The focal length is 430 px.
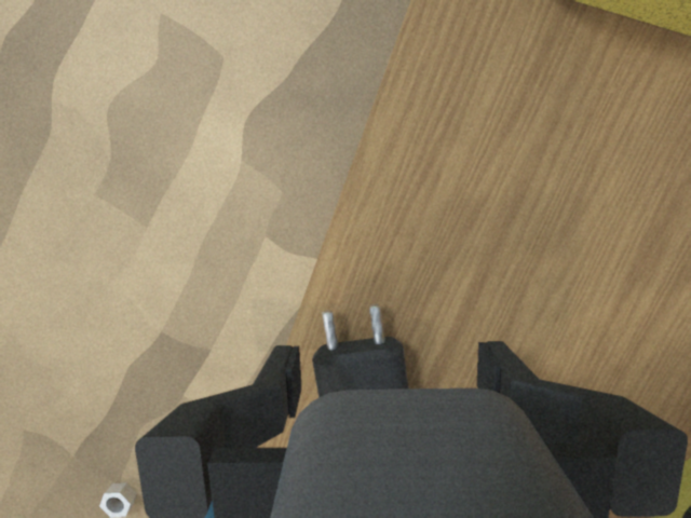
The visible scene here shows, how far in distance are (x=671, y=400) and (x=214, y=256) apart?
0.202 metres

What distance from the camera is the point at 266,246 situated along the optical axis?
179 mm

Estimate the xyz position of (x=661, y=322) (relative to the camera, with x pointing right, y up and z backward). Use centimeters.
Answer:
(12.9, -2.6, -17.7)

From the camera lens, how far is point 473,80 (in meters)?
0.160

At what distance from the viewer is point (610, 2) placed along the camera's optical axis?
14.6 cm

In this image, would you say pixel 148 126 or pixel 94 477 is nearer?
pixel 148 126

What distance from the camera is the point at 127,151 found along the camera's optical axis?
173 millimetres

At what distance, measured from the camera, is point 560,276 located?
17.5cm

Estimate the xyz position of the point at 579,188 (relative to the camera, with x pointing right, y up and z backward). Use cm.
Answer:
(9.0, 2.7, -16.7)

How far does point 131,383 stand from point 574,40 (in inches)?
8.95

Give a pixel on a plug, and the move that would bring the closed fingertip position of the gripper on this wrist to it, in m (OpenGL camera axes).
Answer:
[358,359], offset (-0.010, -0.001, -0.013)

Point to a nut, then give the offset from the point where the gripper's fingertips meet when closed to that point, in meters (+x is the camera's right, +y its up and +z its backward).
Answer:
(117, 505), offset (-0.124, -0.080, -0.052)

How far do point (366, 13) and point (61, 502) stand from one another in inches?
10.23

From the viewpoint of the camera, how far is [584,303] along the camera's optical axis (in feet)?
0.580

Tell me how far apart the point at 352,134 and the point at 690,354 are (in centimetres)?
16.5

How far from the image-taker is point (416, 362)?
0.186 metres

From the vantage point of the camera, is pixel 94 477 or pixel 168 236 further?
pixel 94 477

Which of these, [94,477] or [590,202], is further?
[94,477]

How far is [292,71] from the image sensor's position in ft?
0.537
